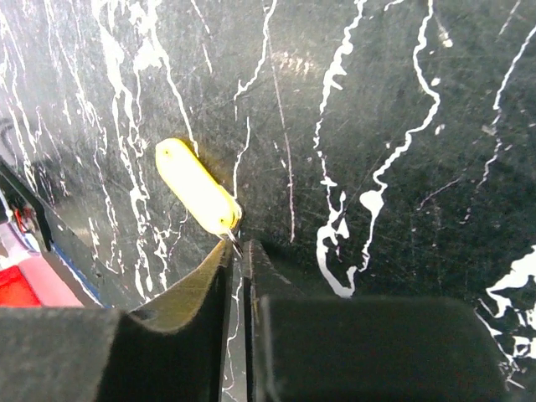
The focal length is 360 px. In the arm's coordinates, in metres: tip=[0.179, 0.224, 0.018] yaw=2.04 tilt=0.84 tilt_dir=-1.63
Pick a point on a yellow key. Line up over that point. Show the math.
Yellow key: pixel (212, 205)
Spot straight below the gripper: (249, 240)
Offset right in the image ≈ -0.016 m
Offset up in the image ≈ 0.014 m
Image right, in the arm's axes = (cos(yaw), sin(yaw)) = (cos(2.04), sin(2.04)) = (-0.452, 0.892)
Image up, in the arm's axes = (-sin(yaw), cos(yaw)) = (-0.892, -0.452)
Move = offset right * image right + offset up * image up = -0.016 * (-0.452, 0.892) + 0.014 * (-0.892, -0.452) = (-0.005, -0.021) m
Goal = tip + move = (0.179, 0.224) + (-0.005, -0.021) = (0.174, 0.203) m
Distance to move = sqrt((-0.005)^2 + (-0.021)^2) = 0.022 m
Lined up before the move (within 0.02 m)? 0.022 >= 0.02, so no
